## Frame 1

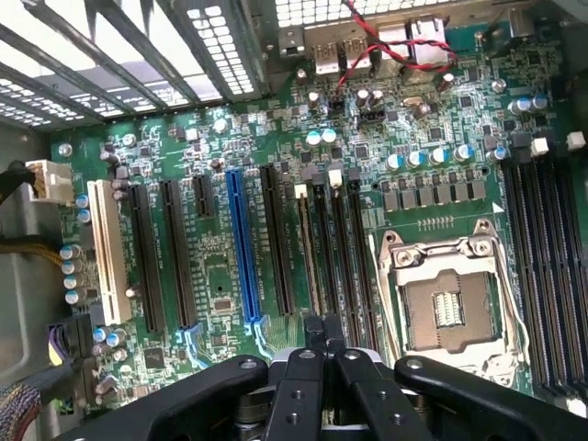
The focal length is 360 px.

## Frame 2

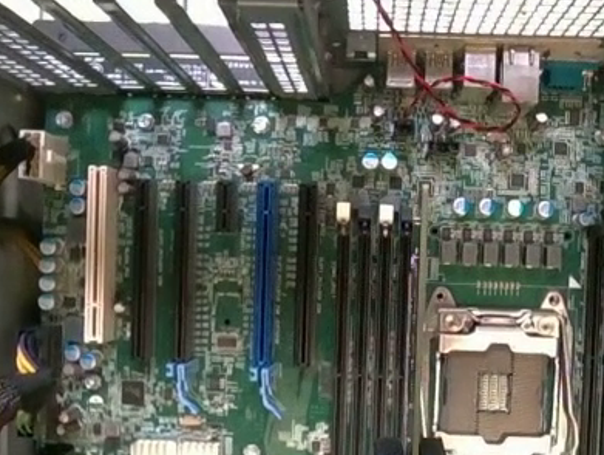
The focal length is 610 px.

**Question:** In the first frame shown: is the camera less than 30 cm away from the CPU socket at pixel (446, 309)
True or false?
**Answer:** true

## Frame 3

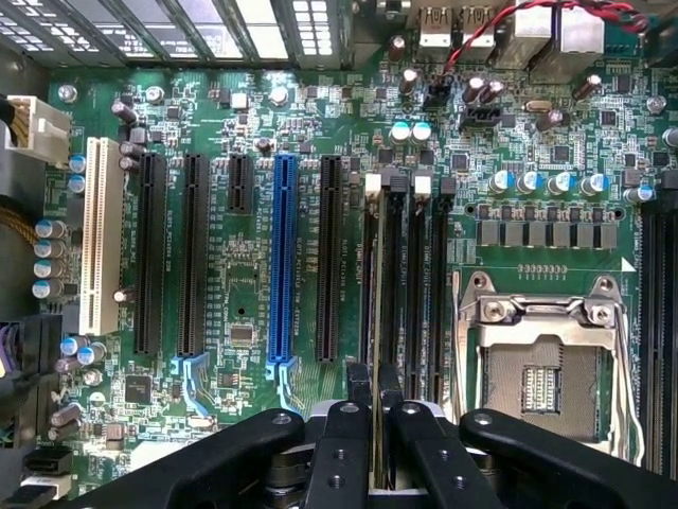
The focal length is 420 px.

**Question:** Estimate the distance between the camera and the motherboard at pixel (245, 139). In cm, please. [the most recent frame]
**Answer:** 19.2 cm, roughly.

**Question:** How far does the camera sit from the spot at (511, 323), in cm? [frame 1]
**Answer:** Approximately 21.4 cm.

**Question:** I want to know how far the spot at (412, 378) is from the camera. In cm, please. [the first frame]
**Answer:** About 9.8 cm from the camera.

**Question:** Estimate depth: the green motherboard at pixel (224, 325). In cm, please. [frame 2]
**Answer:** I'd say 31.0 cm.

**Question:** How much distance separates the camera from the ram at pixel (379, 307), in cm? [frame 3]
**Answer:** Roughly 18.2 cm from the viewpoint.

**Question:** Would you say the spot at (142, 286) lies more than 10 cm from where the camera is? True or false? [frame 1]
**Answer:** true

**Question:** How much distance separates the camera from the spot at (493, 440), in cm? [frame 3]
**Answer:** It's about 9.7 cm away.

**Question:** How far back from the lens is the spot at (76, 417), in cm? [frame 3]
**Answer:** Maybe 19.0 cm.

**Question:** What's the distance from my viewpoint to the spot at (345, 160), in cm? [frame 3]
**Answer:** Close to 19.1 cm.

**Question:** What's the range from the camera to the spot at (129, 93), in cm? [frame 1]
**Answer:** The spot at (129, 93) sits about 19.3 cm away.

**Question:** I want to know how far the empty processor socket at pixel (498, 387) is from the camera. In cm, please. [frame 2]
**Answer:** The depth is 28.9 cm.

